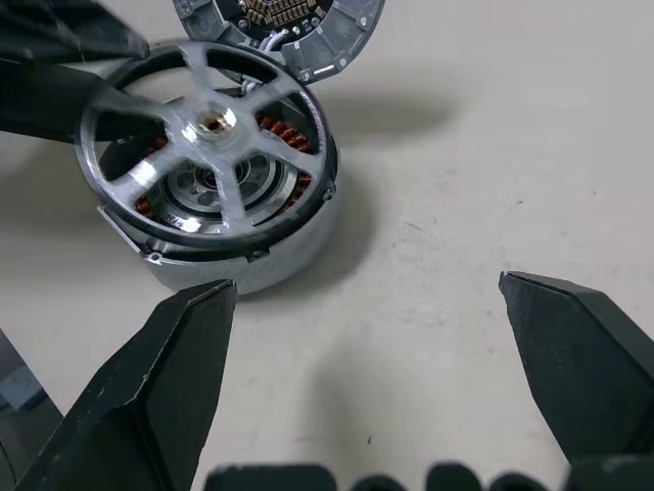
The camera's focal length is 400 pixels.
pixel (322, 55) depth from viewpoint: 169 mm
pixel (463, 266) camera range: 163 mm
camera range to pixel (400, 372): 141 mm
